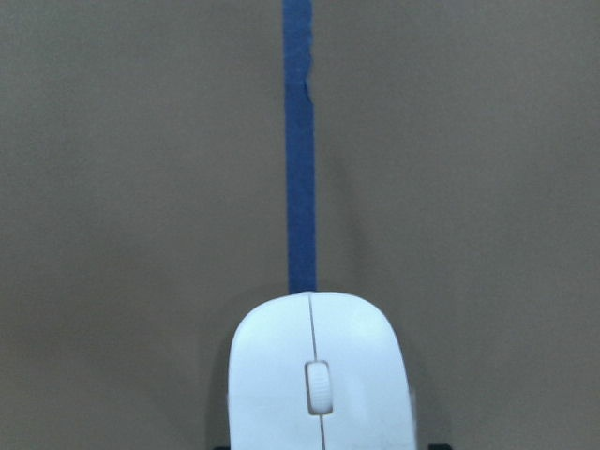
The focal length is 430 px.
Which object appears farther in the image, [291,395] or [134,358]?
[134,358]

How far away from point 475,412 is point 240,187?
12.1cm

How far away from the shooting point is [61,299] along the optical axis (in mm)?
158

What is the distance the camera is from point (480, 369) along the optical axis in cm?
16.1

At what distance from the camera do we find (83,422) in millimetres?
160

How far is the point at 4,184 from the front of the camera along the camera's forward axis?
0.508ft

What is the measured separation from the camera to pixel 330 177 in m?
0.155

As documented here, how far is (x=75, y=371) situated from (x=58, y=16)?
127 millimetres

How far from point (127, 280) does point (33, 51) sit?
87mm

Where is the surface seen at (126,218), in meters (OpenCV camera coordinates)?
(-0.062, -0.003, 0.156)

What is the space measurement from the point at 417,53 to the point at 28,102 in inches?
5.42

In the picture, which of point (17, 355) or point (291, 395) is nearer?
point (291, 395)

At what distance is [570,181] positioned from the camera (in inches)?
6.15

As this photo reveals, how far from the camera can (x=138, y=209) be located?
156 millimetres

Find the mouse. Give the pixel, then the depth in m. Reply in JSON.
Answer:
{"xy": [319, 376], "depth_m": 0.139}

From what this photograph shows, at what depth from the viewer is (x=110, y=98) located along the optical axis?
153mm

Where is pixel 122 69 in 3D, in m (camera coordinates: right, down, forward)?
(-0.062, -0.055, 0.152)
